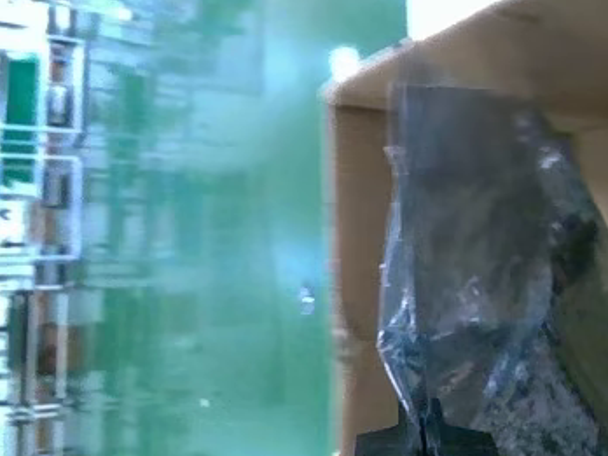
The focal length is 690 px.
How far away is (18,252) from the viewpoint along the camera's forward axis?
245.83 inches

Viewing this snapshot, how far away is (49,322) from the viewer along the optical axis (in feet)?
19.39

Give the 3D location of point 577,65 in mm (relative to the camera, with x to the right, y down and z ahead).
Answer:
(103, -61, 245)

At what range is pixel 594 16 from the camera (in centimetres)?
19.9

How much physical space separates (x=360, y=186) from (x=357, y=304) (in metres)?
0.05

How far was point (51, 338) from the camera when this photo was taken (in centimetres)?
591.4

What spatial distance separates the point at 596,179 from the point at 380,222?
0.13 meters

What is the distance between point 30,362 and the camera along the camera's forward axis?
586.2 centimetres

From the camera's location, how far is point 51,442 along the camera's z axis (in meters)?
6.00

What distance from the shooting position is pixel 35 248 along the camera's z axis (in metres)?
6.20

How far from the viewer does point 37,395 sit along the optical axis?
589.0cm

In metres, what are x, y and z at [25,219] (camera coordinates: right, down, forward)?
(-2.382, -0.091, 6.270)
